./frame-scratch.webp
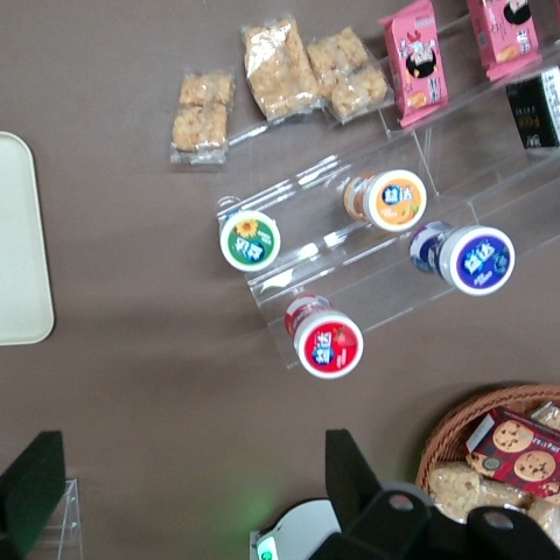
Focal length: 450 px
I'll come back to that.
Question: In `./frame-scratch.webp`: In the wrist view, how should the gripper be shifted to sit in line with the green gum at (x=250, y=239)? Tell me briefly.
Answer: Correction is 3 centimetres right and 6 centimetres up.

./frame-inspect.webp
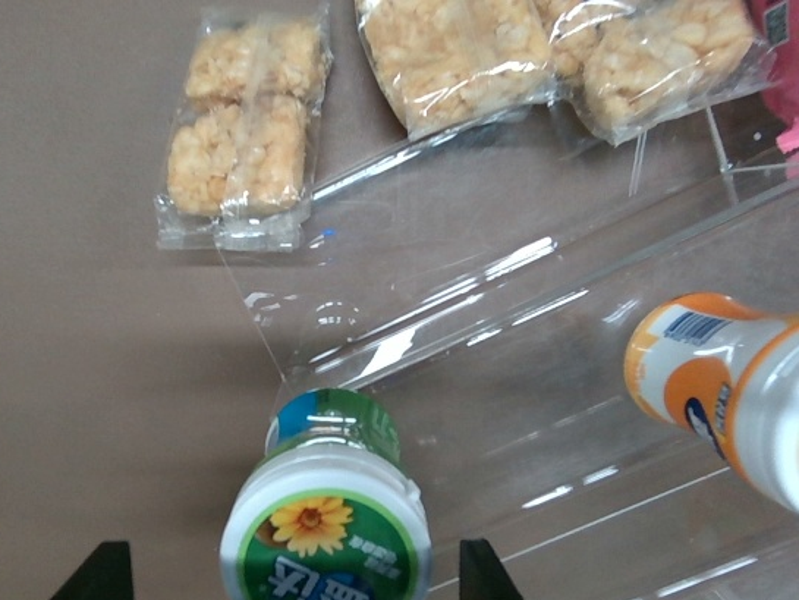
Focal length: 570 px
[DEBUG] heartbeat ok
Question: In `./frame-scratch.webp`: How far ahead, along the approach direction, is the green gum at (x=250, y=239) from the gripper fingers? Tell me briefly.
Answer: Close to 27 centimetres.

